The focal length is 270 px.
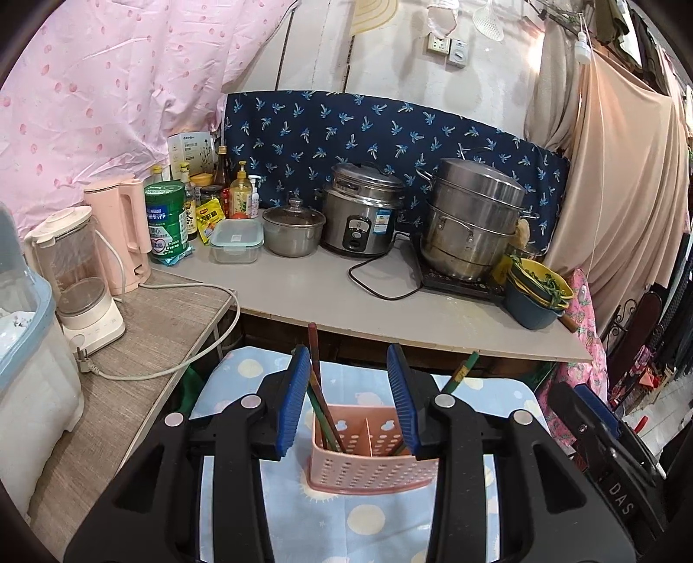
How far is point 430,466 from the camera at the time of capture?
247mm

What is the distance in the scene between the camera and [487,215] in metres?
0.606

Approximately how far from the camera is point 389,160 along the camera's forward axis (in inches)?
35.67

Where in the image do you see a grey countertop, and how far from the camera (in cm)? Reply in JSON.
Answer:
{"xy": [390, 303], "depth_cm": 64.7}

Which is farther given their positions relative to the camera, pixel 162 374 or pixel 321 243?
pixel 321 243

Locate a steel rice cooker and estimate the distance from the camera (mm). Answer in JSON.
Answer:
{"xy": [362, 212], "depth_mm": 733}

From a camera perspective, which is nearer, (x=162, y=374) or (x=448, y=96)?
(x=162, y=374)

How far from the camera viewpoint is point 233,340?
0.656 meters

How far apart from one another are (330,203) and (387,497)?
0.730 metres

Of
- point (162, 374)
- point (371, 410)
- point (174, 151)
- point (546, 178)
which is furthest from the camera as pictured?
point (546, 178)

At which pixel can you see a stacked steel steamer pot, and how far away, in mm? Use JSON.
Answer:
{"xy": [472, 217], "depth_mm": 622}

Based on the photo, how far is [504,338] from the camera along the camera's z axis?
0.599 metres

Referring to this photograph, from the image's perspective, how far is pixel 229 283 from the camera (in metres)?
0.600

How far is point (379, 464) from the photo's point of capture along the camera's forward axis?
224 millimetres

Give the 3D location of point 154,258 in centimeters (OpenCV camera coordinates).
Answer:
(-55.1, -6.4, 61.4)

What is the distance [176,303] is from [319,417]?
394 millimetres

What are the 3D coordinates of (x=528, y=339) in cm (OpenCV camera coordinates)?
(50.5, 16.4, 60.6)

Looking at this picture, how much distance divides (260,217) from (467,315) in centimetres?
80.7

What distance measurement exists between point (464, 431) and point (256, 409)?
6.2cm

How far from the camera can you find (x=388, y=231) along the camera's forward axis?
0.802m
